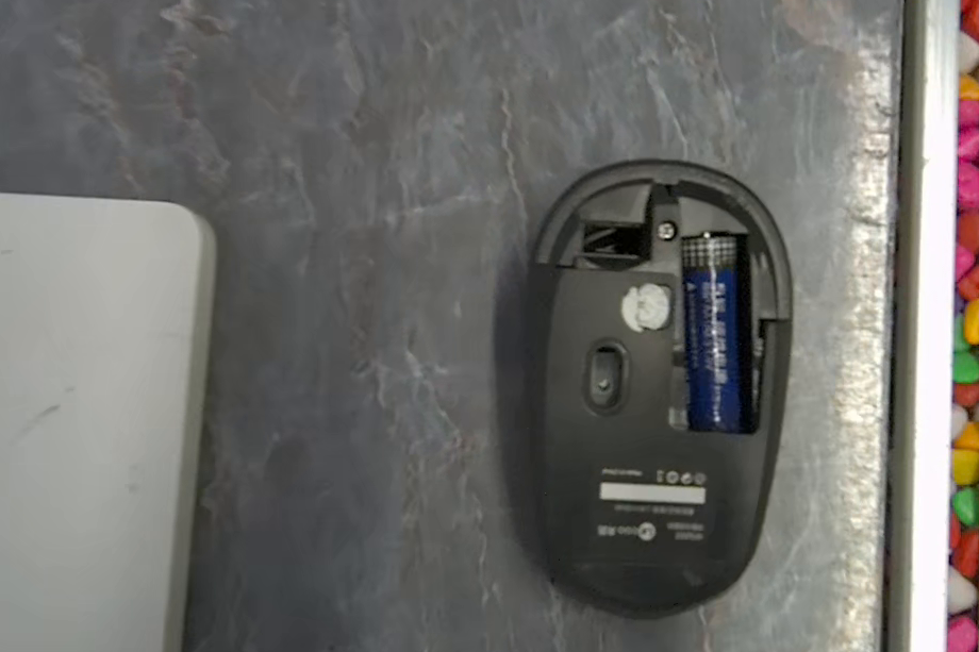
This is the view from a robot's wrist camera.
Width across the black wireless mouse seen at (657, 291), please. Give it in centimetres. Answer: 5.5 centimeters
